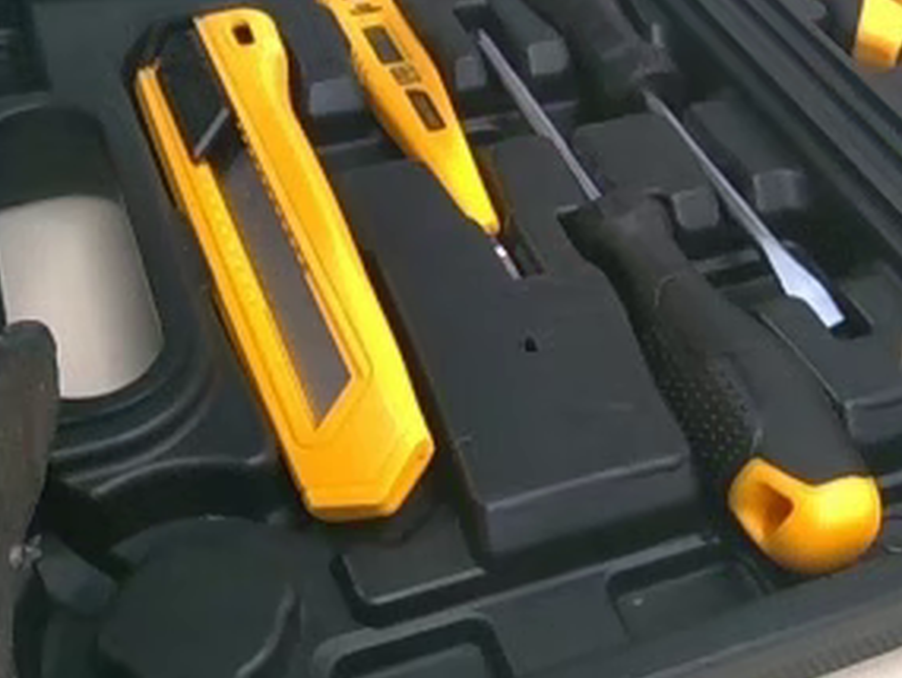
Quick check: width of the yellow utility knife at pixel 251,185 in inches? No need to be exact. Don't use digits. One inch
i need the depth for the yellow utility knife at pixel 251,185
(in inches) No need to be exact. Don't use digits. Ten inches
